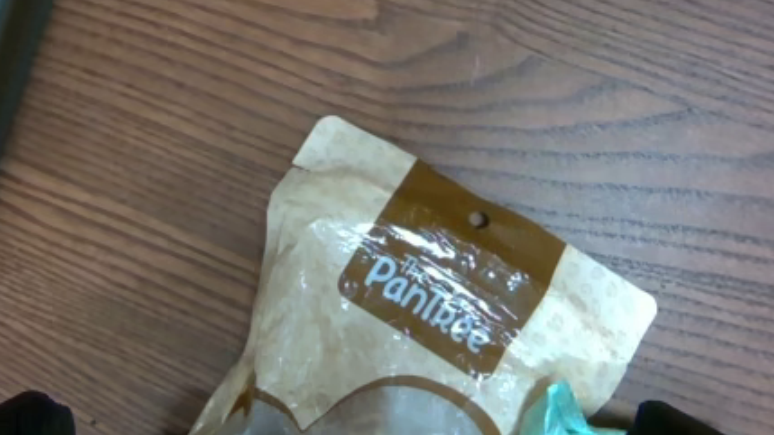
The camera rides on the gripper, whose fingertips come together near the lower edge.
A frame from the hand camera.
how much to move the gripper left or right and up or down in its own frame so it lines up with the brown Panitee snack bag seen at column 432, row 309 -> right by 0.035m; down by 0.057m
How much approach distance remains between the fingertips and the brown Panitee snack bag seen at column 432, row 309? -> 0.116m
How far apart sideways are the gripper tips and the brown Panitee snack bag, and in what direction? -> right by 0.035m
